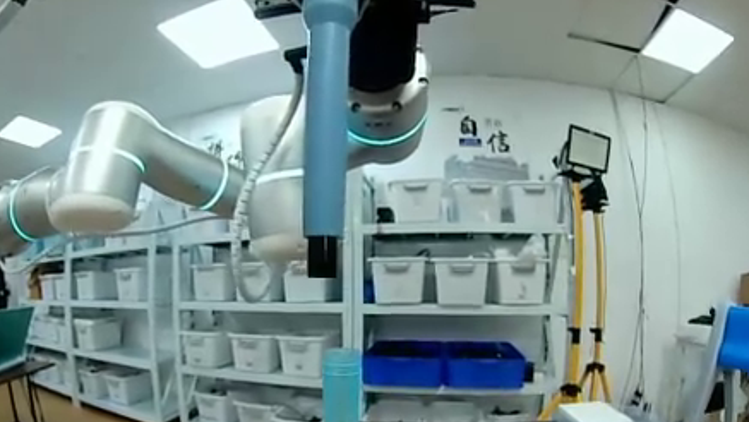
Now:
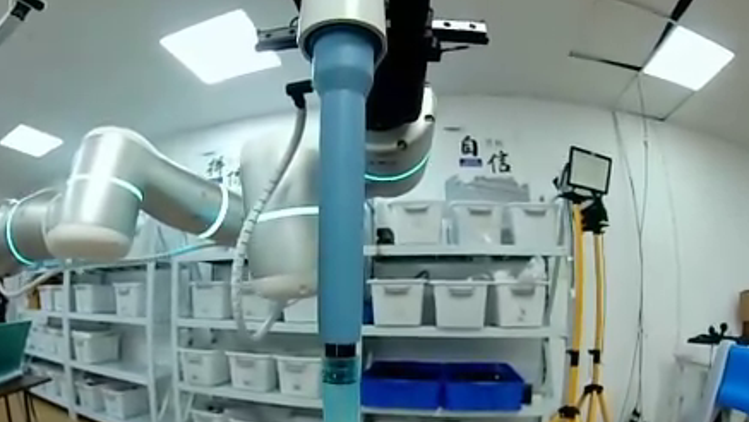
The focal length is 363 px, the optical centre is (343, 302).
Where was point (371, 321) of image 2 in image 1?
[372, 300]
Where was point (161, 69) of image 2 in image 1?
[159, 55]
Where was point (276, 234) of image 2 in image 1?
[276, 195]
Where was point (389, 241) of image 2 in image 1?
[390, 219]
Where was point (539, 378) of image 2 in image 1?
[540, 356]
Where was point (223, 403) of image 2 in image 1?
[226, 386]
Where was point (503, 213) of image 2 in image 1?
[502, 191]
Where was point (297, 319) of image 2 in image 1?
[298, 299]
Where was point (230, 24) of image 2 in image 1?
[227, 9]
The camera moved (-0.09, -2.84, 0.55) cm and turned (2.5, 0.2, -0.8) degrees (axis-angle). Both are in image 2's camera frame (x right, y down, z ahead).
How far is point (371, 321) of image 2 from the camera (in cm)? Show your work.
In image 1: (372, 300)
Lens distortion: small
Without the rotation = (372, 300) rotated by (-2.5, -0.2, 0.8) degrees = (371, 316)
Disparity in y = 316 - 321 = -5 px, too small to triangulate
Estimated depth ≈ 193.1 cm
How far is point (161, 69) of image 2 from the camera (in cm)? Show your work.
In image 1: (159, 55)
Lens distortion: too large to triangulate
Estimated depth ≈ 191.4 cm
